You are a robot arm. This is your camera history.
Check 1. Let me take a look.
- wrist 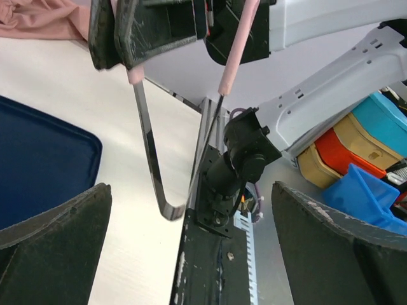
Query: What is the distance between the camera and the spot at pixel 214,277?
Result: 367mm.
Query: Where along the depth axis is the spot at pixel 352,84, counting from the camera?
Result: 352mm.
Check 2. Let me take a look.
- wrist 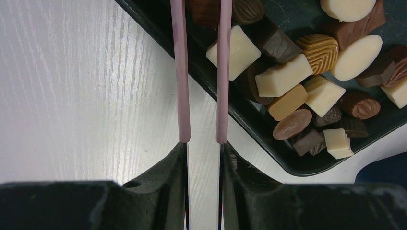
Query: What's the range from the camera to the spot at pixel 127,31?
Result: 131mm.
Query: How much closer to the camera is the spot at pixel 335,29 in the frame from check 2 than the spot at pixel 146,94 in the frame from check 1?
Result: 432mm.
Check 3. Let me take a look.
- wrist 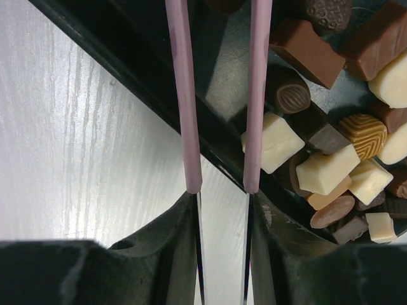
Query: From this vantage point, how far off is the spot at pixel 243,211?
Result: 197mm.
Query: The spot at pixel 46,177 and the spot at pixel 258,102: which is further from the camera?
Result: The spot at pixel 46,177.
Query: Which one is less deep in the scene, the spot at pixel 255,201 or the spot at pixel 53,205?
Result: The spot at pixel 255,201.
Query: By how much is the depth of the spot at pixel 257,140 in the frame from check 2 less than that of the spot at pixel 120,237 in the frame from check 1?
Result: 159mm.
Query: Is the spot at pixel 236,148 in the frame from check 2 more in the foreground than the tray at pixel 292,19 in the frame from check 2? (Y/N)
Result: N.
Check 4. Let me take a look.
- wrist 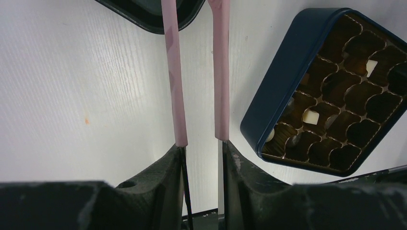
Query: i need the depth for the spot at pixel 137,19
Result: 185mm.
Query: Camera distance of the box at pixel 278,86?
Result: 240mm.
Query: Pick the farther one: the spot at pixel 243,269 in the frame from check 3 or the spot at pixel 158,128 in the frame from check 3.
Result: The spot at pixel 243,269 in the frame from check 3.
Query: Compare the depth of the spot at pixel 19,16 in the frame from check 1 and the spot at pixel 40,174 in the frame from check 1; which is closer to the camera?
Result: The spot at pixel 40,174 in the frame from check 1.
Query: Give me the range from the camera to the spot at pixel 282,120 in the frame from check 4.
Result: 262mm.
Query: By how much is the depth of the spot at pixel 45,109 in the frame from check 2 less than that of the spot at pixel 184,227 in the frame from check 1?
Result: 250mm.
